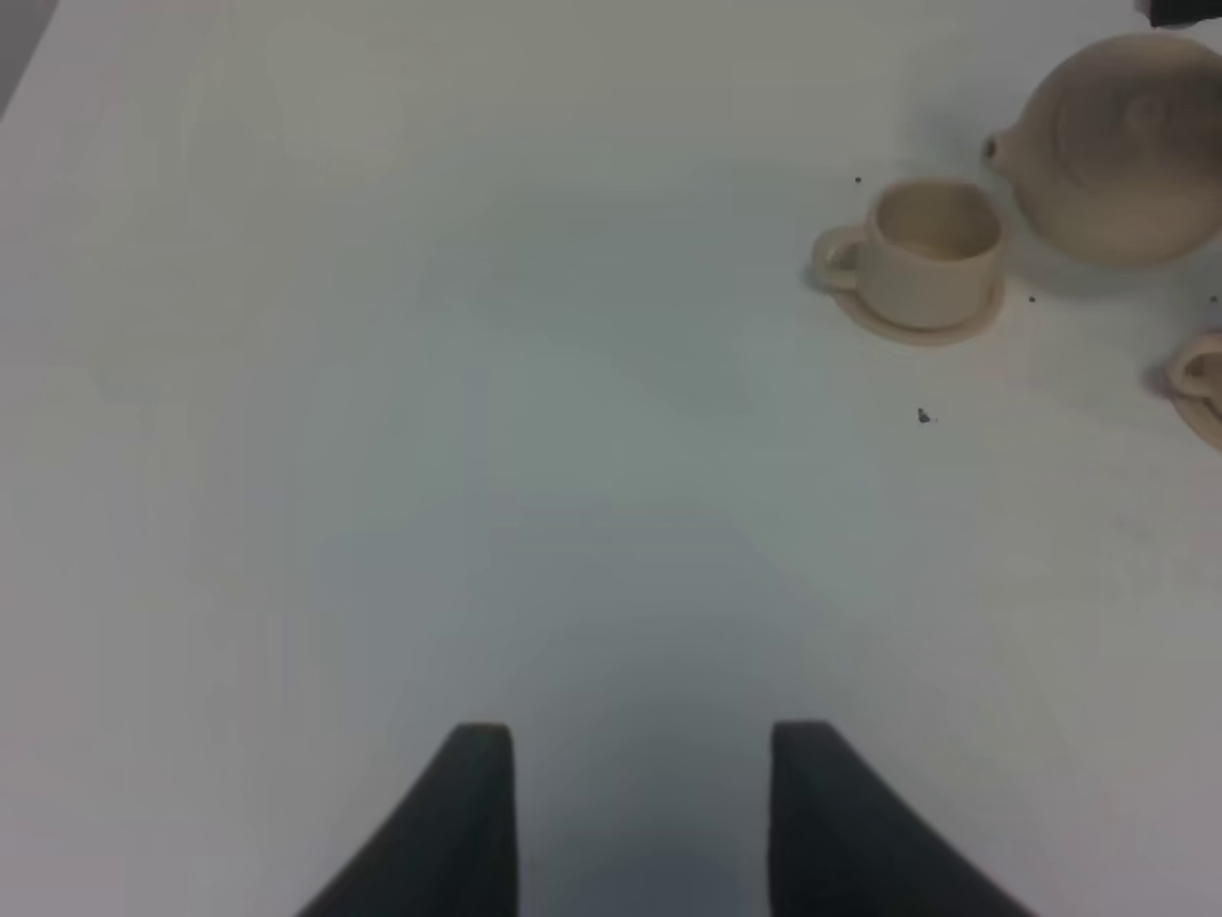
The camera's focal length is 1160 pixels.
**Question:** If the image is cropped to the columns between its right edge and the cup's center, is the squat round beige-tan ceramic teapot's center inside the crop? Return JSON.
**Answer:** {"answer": "yes"}

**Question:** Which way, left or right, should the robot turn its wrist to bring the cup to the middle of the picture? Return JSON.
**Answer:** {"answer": "right"}

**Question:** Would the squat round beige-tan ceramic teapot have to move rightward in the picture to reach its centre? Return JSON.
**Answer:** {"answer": "no"}

